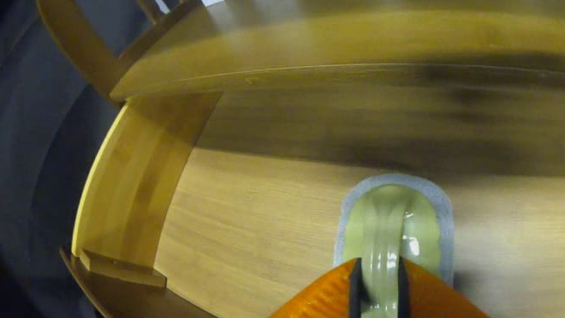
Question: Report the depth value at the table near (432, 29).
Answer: 9.7 cm

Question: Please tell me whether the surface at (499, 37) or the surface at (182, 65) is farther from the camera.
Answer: the surface at (182, 65)

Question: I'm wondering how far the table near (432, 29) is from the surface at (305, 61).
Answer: 5.9 cm

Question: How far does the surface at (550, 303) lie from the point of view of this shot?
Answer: 9.4 cm

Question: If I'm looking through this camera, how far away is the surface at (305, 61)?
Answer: 11.8 cm

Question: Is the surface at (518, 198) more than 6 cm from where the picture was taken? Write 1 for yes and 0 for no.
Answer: 1

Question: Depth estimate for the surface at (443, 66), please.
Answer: 8.4 cm

